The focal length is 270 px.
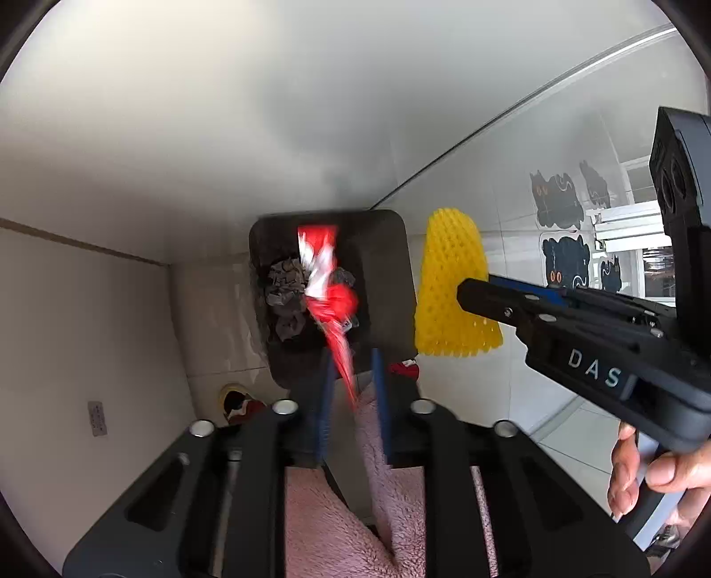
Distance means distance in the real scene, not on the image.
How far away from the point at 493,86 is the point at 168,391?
624 millimetres

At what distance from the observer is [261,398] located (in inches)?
24.00

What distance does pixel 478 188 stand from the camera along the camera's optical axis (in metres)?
0.293

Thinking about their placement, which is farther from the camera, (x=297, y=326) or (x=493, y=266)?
(x=493, y=266)

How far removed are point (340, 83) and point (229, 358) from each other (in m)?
0.624

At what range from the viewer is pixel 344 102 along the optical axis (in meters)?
0.115

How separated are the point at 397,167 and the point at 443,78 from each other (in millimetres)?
120

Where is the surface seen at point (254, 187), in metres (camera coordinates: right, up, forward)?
(-0.086, 0.084, 0.213)

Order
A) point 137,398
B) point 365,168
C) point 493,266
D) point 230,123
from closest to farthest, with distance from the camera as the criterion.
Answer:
point 230,123
point 365,168
point 137,398
point 493,266

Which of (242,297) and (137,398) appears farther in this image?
(242,297)

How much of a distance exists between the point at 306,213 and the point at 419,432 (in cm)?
30.5

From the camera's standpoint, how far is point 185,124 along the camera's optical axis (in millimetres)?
101

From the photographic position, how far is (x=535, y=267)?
0.919 meters

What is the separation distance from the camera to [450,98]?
0.376 ft

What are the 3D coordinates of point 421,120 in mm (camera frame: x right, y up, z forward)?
(39, 99, 139)

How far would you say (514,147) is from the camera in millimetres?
172

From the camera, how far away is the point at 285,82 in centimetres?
9.3
